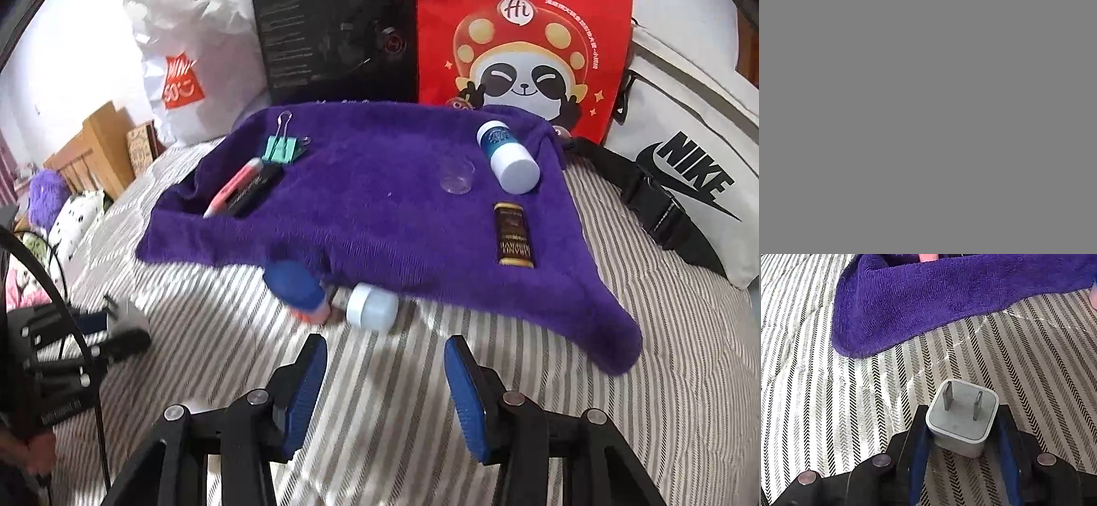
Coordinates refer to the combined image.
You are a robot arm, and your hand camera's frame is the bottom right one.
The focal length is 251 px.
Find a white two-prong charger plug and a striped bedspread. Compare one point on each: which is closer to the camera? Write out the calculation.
White two-prong charger plug: pixel (961, 421), depth ≈ 10.1 cm
Striped bedspread: pixel (845, 392), depth ≈ 13.6 cm
Depths: 10.1 < 13.6
Answer: white two-prong charger plug
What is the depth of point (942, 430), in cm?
9.9
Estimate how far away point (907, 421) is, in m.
0.126
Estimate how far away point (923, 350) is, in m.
0.152
